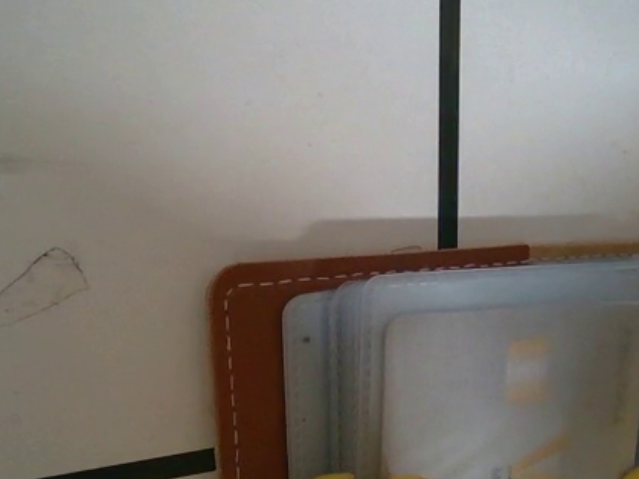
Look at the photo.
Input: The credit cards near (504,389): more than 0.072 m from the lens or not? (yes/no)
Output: yes
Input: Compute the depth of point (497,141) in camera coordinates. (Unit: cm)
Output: The depth is 10.6 cm.
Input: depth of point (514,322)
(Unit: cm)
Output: 9.7 cm or so.
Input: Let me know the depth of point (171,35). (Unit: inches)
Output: About 3.5 in from the camera.
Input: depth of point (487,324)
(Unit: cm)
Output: Roughly 9.6 cm from the viewpoint.
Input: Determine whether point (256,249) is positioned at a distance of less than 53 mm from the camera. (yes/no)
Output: no
